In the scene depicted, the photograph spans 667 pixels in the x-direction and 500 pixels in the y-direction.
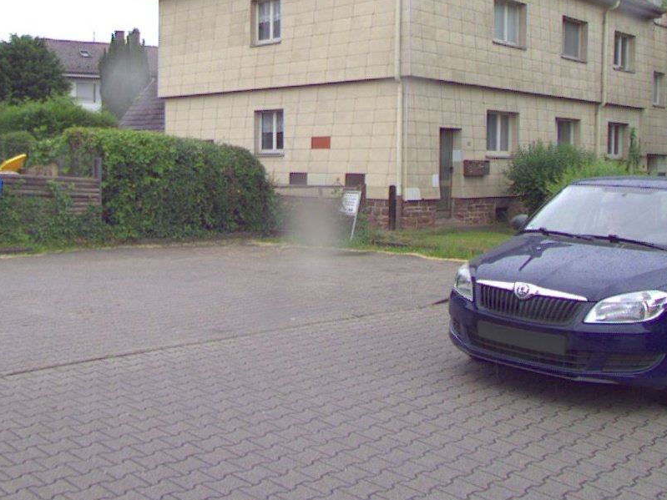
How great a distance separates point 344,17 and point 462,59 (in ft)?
9.23

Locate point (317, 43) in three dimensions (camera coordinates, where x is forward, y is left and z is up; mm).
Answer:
(18897, 369, 4541)

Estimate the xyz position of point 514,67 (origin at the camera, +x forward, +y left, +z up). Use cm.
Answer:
(2090, -434, 431)

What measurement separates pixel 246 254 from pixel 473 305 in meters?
8.52

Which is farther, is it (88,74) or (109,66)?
(88,74)

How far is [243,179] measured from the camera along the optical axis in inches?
701

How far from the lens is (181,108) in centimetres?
2221

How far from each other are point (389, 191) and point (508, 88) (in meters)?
4.90

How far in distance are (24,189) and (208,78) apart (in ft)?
28.2

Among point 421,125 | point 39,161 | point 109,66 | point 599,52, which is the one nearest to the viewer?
point 39,161

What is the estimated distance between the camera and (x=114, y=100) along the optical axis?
3568cm

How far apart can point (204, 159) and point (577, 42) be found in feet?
40.5

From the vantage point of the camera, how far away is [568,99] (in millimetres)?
23687

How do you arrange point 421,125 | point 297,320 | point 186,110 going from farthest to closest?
point 186,110 → point 421,125 → point 297,320

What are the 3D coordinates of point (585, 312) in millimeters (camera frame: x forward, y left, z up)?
(5559, -1551, -364)

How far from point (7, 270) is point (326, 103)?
400 inches

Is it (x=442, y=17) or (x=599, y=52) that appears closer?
(x=442, y=17)

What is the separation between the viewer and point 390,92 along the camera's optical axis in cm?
1802

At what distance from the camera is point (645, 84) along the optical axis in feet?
90.5

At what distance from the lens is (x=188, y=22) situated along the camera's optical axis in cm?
2159

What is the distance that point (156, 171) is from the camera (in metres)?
16.3

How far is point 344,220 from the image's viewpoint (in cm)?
1733

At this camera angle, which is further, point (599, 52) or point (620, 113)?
point (620, 113)
